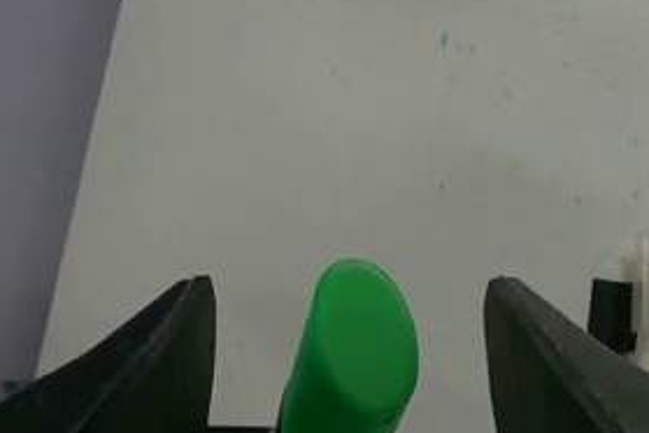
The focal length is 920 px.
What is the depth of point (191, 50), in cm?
58.0
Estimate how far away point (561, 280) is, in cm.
32.9
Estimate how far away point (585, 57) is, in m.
0.335
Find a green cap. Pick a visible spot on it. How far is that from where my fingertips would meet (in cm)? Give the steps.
Where the fingertips would meet: at (349, 257), depth ≈ 14.9 cm
Green cap: at (352, 382), depth ≈ 12.7 cm
Forward = object depth - fingertip depth = 12.7 - 14.9 = -2.2 cm
Right of the fingertips ≈ 0.1 cm
Down from the fingertips ≈ 1.5 cm
Straight-line distance = √(forward² + right² + down²) = √((-2.2)² + 0.1² + 1.5²) = 2.7 cm
